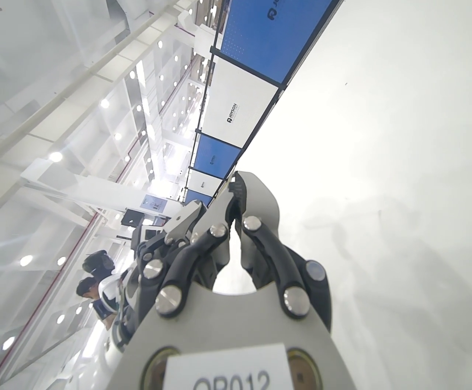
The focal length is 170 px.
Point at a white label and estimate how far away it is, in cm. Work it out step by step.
Pixel: (254, 367)
Endpoints: (166, 366), (288, 366)
Span in the image = 288 − 166 = 122 px
True span ≈ 3.5 cm
Depth = focal length × true span / span in the image = 170 × 3.5 / 122 = 4.9 cm
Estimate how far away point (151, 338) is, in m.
0.055
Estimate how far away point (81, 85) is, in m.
3.925
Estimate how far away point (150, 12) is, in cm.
483.3
